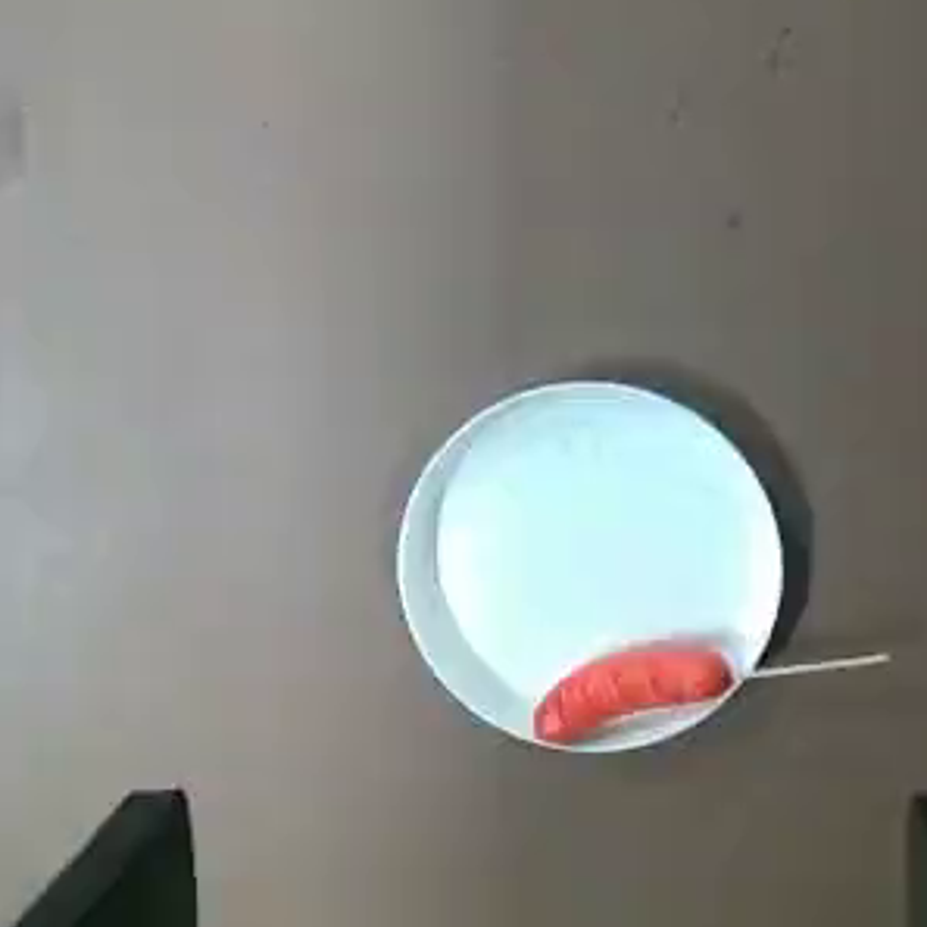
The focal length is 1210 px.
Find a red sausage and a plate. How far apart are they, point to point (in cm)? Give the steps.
Red sausage: at (653, 675), depth ≈ 57.3 cm
Plate: at (591, 519), depth ≈ 58.7 cm
Offset across the image ≈ 7.9 cm
Depth offset = 58.7 − 57.3 = 1.4 cm
Total distance = √(offset across the image² + depth offset²) = √(7.9² + 1.4²) = 8.0 cm
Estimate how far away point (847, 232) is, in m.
0.57
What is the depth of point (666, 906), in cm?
62.1
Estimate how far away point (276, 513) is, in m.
0.60
